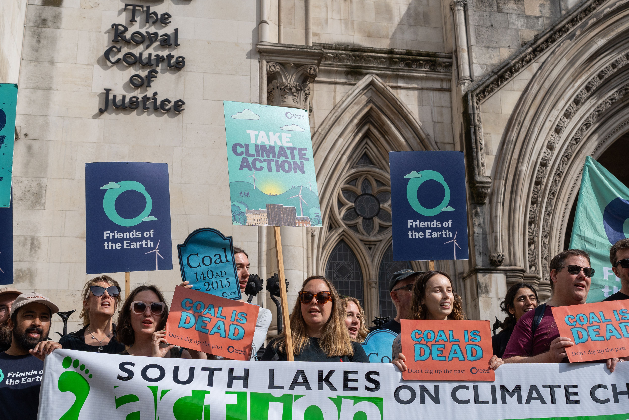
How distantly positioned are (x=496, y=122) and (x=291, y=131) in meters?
7.10

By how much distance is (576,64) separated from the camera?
12536 millimetres

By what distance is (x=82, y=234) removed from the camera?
33.6 feet

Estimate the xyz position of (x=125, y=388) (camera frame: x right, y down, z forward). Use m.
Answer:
(-1.17, 1.11, 4.46)

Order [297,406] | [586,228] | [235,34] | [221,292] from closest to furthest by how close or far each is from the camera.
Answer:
[297,406] → [221,292] → [586,228] → [235,34]

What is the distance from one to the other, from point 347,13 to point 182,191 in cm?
501

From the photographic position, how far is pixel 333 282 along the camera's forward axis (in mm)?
12487

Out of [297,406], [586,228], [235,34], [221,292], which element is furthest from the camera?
[235,34]

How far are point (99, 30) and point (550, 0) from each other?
26.9ft

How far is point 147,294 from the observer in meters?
4.74

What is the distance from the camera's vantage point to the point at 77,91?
35.6 ft

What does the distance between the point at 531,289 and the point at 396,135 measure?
696 cm

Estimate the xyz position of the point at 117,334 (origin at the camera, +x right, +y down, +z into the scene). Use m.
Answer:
(-1.31, 0.83, 4.79)

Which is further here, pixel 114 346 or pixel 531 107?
pixel 531 107

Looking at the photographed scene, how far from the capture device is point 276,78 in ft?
37.8

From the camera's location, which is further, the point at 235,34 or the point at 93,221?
the point at 235,34

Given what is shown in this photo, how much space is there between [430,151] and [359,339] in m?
1.93

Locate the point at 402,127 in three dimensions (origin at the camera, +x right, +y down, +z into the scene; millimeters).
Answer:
(1592, -1486, 12679)

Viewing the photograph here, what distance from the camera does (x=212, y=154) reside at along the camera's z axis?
10.8 metres

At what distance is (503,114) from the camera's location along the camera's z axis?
40.0 feet

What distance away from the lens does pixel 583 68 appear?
12730 millimetres

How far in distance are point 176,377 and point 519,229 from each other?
8.39 metres

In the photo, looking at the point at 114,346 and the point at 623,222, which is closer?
the point at 114,346
